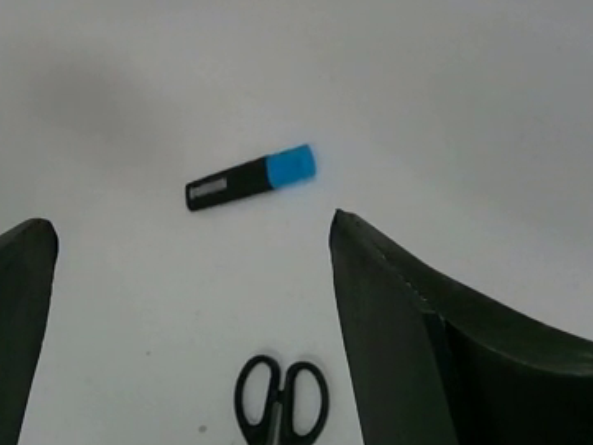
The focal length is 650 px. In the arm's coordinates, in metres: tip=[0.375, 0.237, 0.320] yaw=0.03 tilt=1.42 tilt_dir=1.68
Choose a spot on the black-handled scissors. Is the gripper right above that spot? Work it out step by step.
Black-handled scissors: pixel (271, 437)
Where the gripper would land: (436, 405)
Error right in the image ≈ -0.104 m
Error up in the image ≈ -0.011 m
Image right, in the arm's axes = (cos(yaw), sin(yaw)) = (cos(0.03), sin(0.03)) = (1.000, 0.030)
Image up, in the arm's axes = (-sin(yaw), cos(yaw)) = (-0.030, 1.000)
Move = error right · image right + error up · image up = -0.104 · (1.000, 0.030) + (-0.011) · (-0.030, 1.000) = (-0.104, -0.014) m
New position = tip + move = (0.375, 0.237) + (-0.104, -0.014) = (0.271, 0.223) m
Distance to move = √((-0.104)² + (-0.014)²) = 0.105 m
Lined up (within 0.02 m)? 0.105 ≥ 0.02, so no
